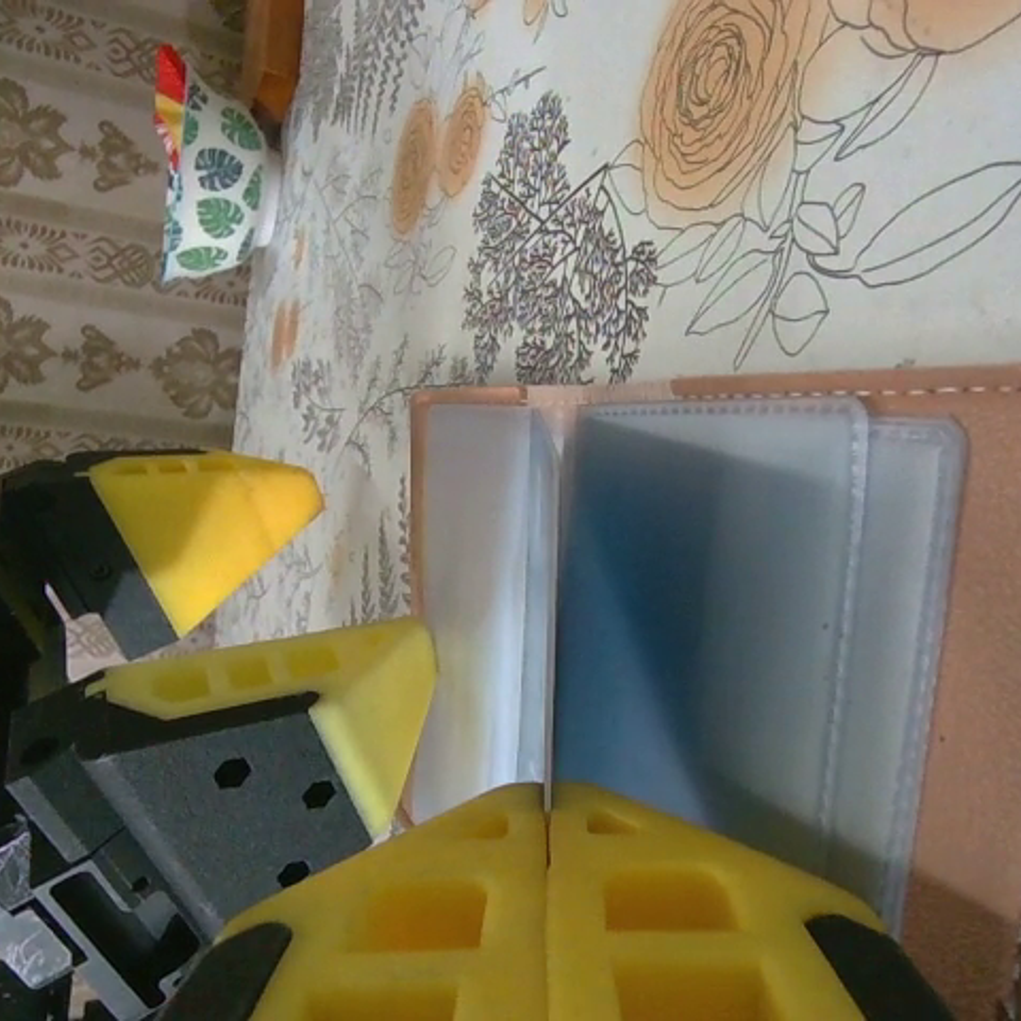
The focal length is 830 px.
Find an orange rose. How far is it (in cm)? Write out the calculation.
Location: (413, 164)
Opposite edges: (399, 232), (428, 101)
Apparent size = sqrt((428 - 399)^2 + (232 - 101)^2) = 134 px
Actual size: about 3.7 cm
Depth = focal length * actual size / apparent size = 830 * 3.7 / 134 = 22.9 cm
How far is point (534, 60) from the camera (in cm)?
17.2
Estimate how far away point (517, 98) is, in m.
0.178
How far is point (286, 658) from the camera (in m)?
0.156
